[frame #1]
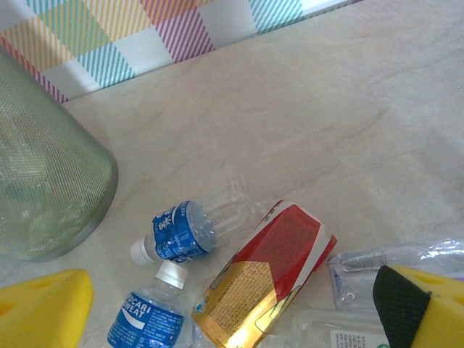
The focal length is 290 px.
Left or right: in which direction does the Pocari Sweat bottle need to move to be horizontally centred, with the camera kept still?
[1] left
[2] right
2
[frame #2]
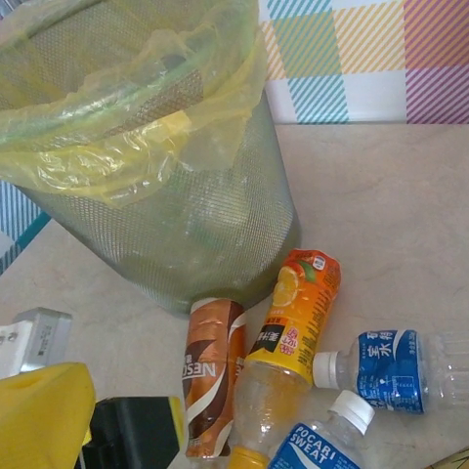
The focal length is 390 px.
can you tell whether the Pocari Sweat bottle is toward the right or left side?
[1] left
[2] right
2
